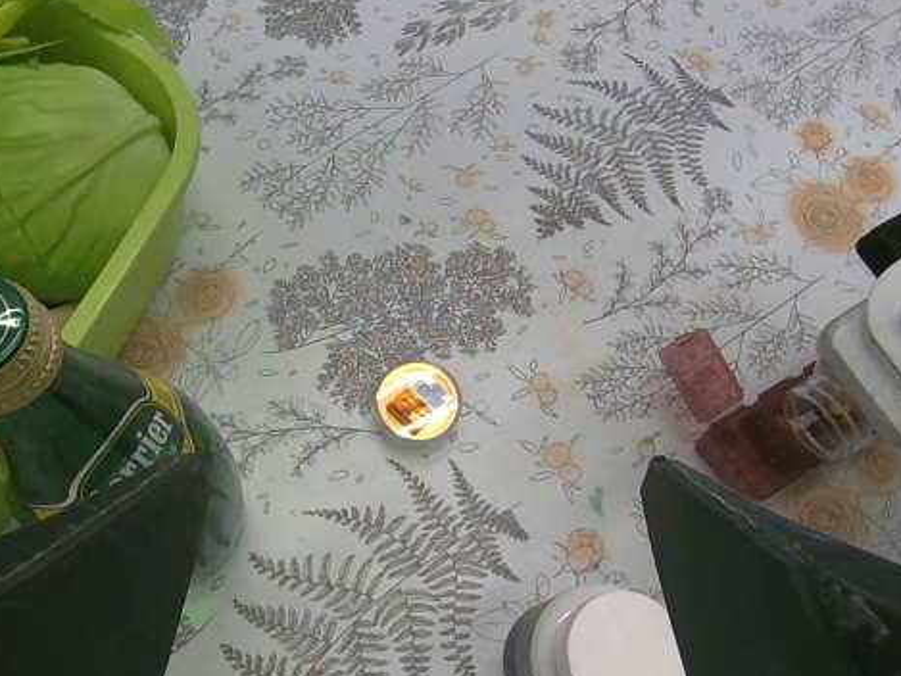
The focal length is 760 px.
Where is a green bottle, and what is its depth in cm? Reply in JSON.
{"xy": [73, 421], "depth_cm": 18.6}
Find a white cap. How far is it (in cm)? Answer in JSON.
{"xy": [625, 665], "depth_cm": 23.0}
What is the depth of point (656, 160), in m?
0.416
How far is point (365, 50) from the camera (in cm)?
42.8
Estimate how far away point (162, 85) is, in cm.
30.9
